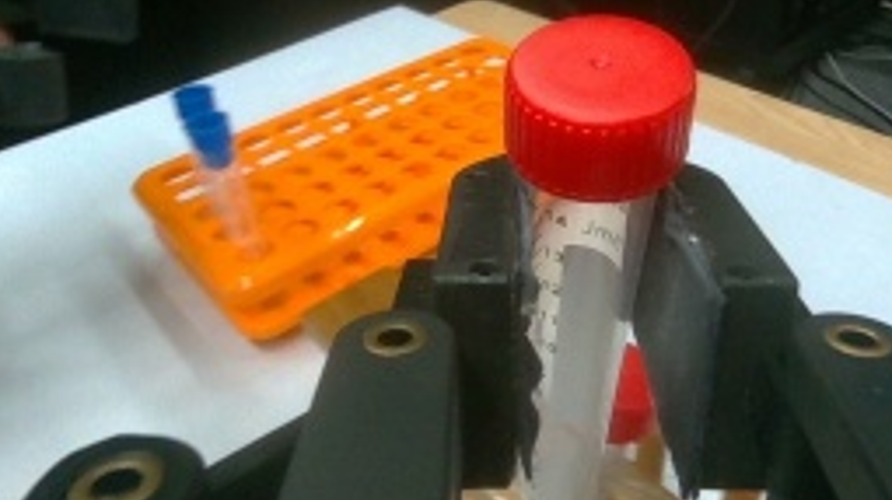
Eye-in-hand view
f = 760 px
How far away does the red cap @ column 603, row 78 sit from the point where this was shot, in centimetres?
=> About 7 centimeters
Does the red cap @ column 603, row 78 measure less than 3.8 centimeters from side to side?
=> Yes
